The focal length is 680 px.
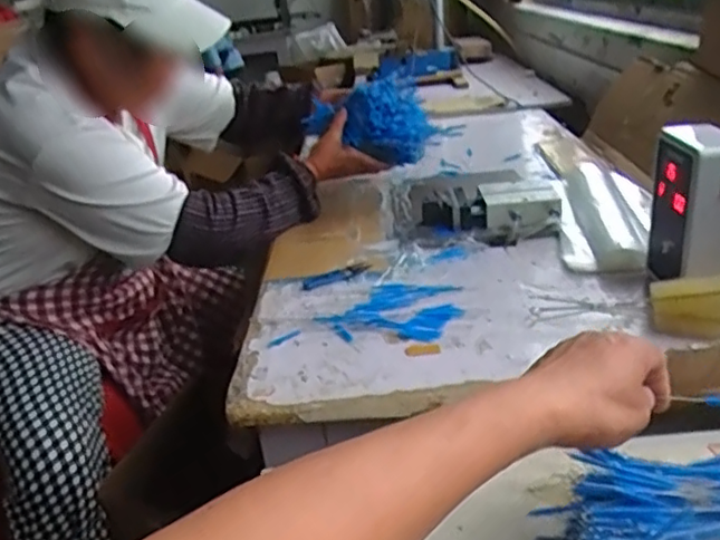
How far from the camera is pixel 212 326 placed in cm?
145.8

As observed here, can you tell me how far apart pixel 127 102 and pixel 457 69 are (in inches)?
65.21

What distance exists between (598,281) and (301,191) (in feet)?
1.65

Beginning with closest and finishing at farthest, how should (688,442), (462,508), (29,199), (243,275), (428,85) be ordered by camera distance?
1. (462,508)
2. (688,442)
3. (29,199)
4. (243,275)
5. (428,85)

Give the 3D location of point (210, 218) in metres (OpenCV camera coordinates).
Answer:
(-0.233, -0.081, 1.054)

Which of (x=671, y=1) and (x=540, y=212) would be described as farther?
(x=671, y=1)

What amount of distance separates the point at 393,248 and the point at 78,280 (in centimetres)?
54.9

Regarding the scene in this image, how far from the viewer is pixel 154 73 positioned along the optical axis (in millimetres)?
1173

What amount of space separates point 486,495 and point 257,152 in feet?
3.81

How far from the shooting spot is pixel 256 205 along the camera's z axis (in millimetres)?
1097

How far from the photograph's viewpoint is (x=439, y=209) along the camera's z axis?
106.8cm

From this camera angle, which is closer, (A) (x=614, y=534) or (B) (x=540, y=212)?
(A) (x=614, y=534)

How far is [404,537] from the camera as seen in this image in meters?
0.33

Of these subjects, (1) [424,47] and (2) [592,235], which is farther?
(1) [424,47]

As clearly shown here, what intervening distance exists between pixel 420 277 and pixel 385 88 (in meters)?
0.44

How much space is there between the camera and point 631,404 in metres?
0.42

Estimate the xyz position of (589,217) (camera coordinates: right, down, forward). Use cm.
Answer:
(33.9, -7.8, 101.2)

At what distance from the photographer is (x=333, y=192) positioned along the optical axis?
1.28m

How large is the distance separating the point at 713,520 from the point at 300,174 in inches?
33.21

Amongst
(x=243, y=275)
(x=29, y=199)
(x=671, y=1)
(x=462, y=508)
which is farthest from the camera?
(x=671, y=1)

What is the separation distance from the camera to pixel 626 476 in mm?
466

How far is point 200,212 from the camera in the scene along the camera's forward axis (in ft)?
3.45

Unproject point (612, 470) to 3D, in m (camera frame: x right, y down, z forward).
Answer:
(0.173, 0.137, 0.470)
